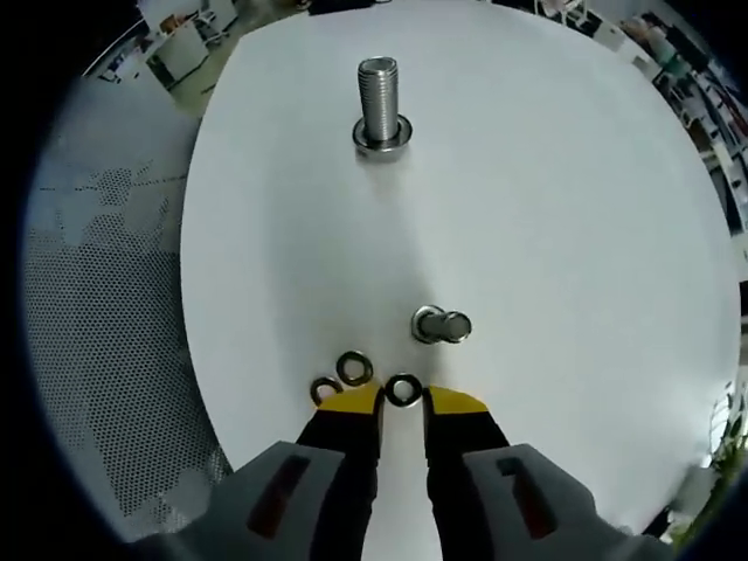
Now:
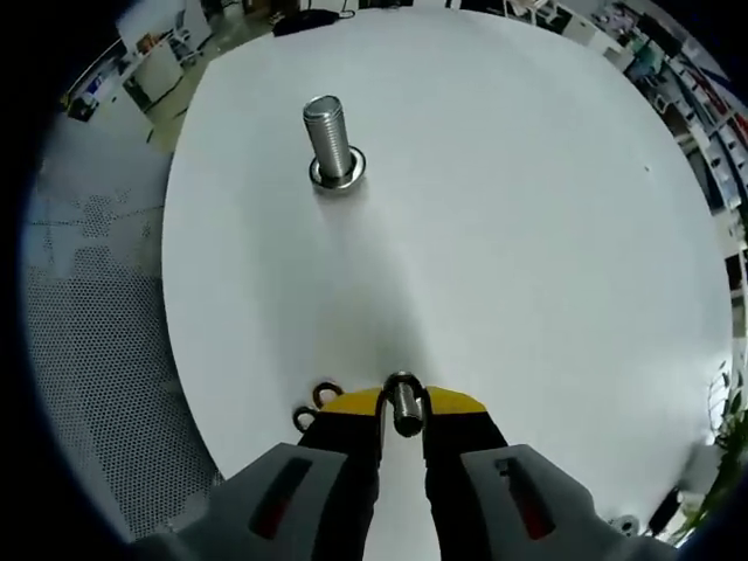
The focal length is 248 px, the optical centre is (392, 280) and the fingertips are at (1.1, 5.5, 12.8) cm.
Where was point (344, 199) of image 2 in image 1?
[385, 165]
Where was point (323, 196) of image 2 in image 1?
[364, 159]
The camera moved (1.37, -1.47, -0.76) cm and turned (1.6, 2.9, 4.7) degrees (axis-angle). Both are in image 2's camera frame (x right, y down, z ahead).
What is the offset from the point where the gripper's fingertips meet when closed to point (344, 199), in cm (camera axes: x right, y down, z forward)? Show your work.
In image 1: (385, 165)
Lens distortion: too large to triangulate
Depth ≈ 15.5 cm
Right of the camera ≈ -3.2 cm
Down from the camera ≈ -5.3 cm
From the fingertips = (right, down, depth) − fingertips = (-3.2, -5.3, 15.5) − (1.1, 5.5, 12.8) = (-4.3, -10.8, 2.7) cm
If I closed now, would that point be between the fingertips? no
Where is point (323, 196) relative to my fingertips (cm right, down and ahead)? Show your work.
In image 1: (364, 159)
Lens distortion: too large to triangulate
Depth ≈ 15.4 cm
Right of the camera ≈ -4.6 cm
Down from the camera ≈ -5.6 cm
From the fingertips = (right, down, depth) − fingertips = (-4.6, -5.6, 15.4) − (1.1, 5.5, 12.8) = (-5.7, -11.1, 2.6) cm
If I closed now, would that point be between the fingertips? no
